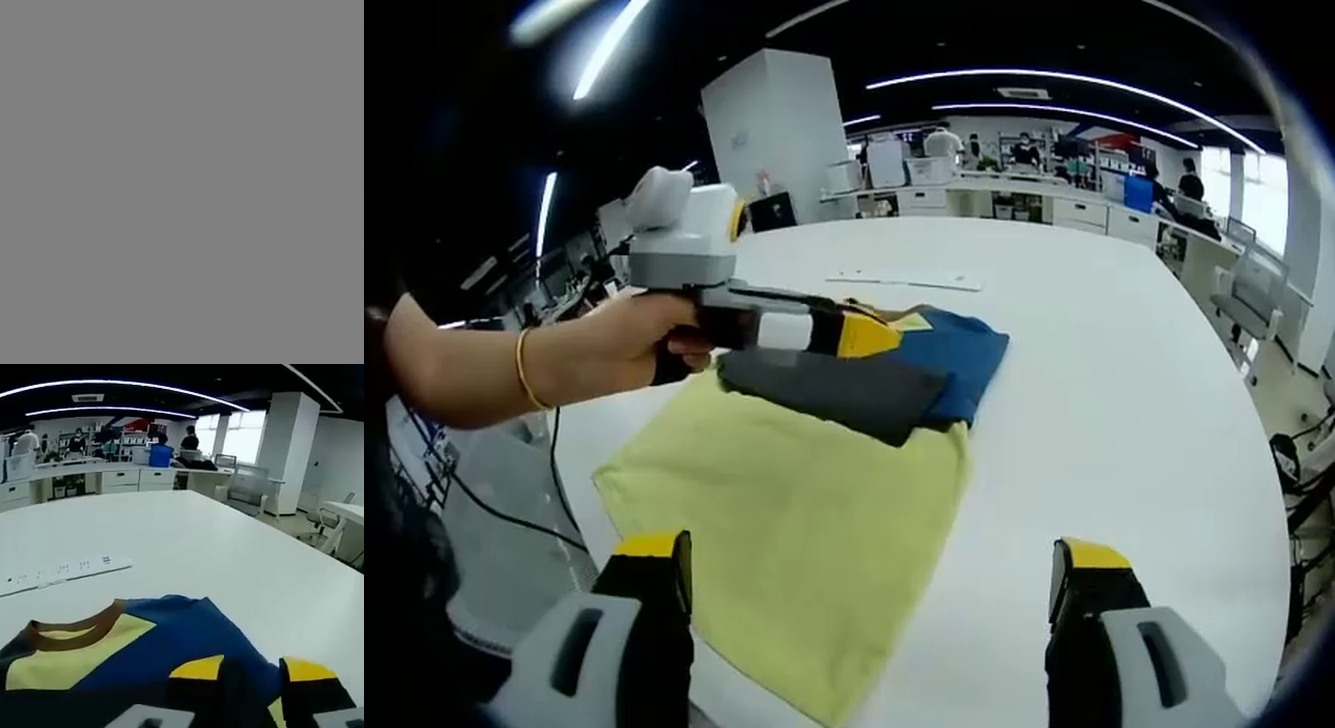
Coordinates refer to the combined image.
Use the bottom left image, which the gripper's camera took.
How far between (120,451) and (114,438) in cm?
41.9

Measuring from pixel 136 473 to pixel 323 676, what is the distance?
7.530 ft

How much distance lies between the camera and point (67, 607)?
256mm

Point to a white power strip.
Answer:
[54,574]

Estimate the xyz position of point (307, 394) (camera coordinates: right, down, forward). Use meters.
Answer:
(2.034, -2.996, 2.931)

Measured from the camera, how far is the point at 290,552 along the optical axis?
445 millimetres

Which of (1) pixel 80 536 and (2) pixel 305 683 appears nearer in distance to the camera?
(2) pixel 305 683

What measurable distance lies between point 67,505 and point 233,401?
17.609 ft

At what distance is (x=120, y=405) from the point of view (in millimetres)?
5060

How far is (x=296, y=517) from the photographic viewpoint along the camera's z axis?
3.863 m

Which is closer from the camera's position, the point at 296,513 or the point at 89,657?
the point at 89,657

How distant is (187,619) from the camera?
0.234 meters

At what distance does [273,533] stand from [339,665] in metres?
0.420

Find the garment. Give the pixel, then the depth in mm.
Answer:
(147, 654), 189 mm

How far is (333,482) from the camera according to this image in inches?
138.03

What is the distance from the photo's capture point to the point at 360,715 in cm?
3.7

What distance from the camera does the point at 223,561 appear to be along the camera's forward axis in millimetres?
387

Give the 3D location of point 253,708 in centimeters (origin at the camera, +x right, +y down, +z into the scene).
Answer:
(4.8, 13.1, 13.4)

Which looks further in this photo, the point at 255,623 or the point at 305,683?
the point at 255,623
